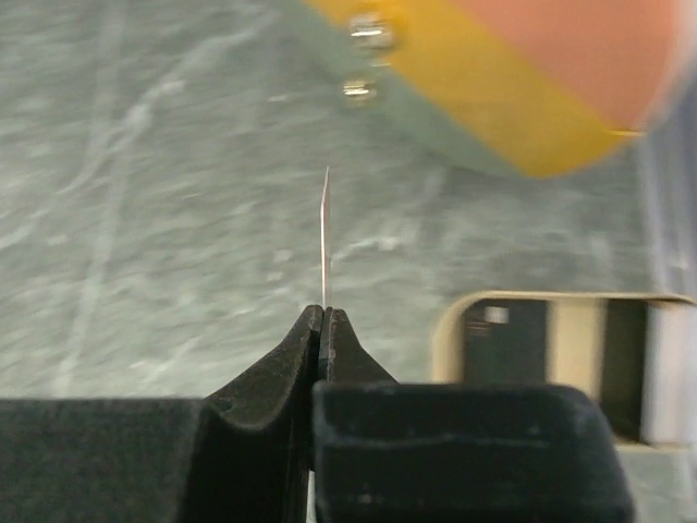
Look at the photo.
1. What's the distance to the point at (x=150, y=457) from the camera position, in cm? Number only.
3.2
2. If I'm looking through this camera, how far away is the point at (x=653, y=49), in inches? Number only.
5.8
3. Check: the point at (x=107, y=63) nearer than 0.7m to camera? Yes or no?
Yes
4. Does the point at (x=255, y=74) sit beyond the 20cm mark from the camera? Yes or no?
Yes
